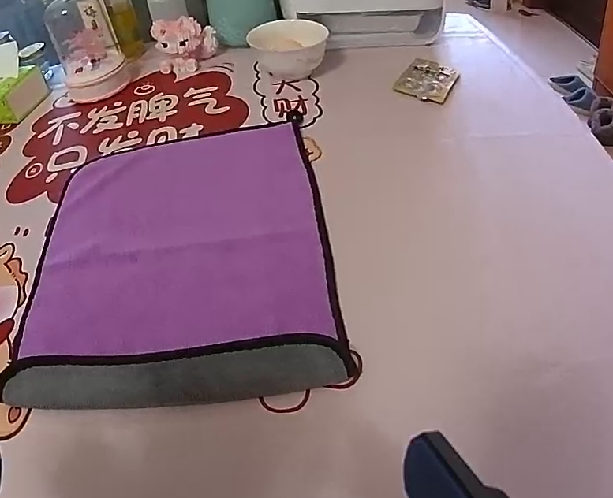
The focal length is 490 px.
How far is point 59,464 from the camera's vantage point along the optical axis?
1.029 ft

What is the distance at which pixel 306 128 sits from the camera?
1.922 feet

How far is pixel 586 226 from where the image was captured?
46.8 centimetres

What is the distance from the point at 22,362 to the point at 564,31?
11.220 ft

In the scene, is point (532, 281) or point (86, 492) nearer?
point (86, 492)

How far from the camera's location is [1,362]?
1.227 ft

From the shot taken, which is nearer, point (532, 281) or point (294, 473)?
point (294, 473)

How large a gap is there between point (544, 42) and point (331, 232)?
2787mm

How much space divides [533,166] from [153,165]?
0.456m

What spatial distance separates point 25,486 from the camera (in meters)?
0.298

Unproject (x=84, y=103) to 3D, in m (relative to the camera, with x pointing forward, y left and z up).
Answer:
(0.682, 0.339, 0.239)

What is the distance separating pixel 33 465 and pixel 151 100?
20.89 inches

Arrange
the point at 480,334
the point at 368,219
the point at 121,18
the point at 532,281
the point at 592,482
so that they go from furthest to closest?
the point at 121,18
the point at 368,219
the point at 532,281
the point at 480,334
the point at 592,482

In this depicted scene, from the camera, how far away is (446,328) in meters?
0.393

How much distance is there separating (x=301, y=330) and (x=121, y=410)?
16.1 cm

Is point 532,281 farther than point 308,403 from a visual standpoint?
Yes

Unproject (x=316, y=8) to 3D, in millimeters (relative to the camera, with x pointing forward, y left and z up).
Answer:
(658, -30, 358)

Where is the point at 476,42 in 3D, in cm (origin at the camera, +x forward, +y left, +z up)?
(75.3, -31.1, 35.7)

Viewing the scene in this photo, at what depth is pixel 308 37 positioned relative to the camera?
26.16 inches

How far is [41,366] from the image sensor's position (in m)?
0.343

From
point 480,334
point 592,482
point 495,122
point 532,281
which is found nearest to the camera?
point 592,482

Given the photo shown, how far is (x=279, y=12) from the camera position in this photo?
0.756m

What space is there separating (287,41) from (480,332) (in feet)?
1.628
